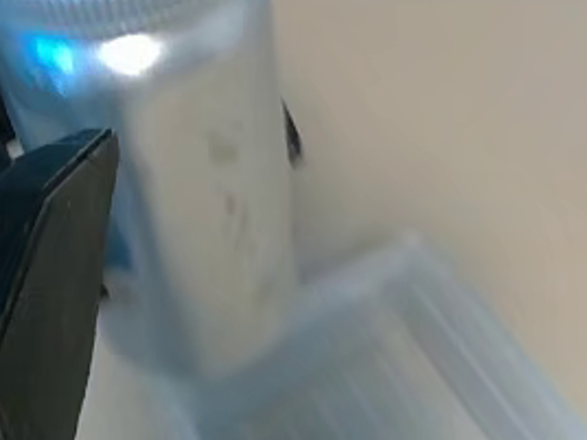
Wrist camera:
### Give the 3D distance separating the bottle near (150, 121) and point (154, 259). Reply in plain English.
The distance is about 3.8 cm.

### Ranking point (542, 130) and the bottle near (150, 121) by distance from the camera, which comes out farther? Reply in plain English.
Probably point (542, 130).

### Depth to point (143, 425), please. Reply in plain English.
About 30.9 cm from the camera.

